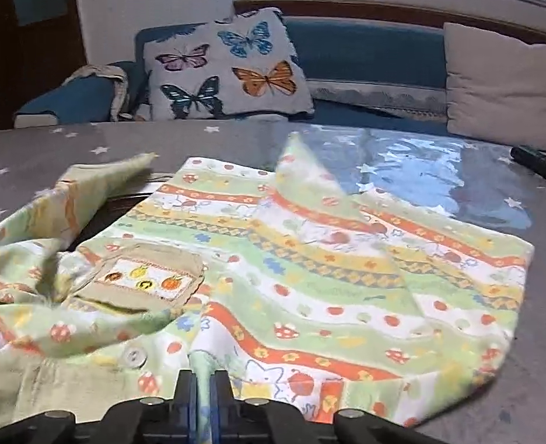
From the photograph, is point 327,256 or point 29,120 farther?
point 29,120

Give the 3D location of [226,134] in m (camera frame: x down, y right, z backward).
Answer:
(-0.113, -0.057, -0.546)

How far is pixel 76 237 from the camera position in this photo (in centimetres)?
33.2

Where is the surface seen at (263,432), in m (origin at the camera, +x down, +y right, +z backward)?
(0.046, -0.001, -0.088)

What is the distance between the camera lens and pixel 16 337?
0.605 ft

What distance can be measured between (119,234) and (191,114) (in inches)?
49.99

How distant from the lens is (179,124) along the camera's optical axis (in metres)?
0.585

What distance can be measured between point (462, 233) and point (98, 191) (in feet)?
0.983

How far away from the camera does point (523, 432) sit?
18.0cm

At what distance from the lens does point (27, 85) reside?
2334 mm

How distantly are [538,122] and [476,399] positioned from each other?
5.512ft

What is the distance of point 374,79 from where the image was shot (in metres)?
1.736

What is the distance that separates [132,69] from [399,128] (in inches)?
45.85

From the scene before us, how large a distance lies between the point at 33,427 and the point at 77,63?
2.388m

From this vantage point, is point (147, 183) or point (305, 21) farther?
point (305, 21)

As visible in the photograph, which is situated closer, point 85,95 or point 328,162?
point 328,162

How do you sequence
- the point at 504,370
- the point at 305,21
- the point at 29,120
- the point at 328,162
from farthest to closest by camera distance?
the point at 305,21 > the point at 29,120 > the point at 328,162 > the point at 504,370

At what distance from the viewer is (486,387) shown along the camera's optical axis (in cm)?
20.8

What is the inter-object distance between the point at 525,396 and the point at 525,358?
30 millimetres

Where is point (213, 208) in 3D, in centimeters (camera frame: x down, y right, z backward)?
(-1.1, -4.8, -35.5)

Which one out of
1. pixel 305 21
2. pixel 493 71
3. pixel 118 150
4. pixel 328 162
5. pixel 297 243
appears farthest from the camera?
pixel 305 21

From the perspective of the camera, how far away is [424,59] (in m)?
1.654

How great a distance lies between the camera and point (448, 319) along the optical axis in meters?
0.235
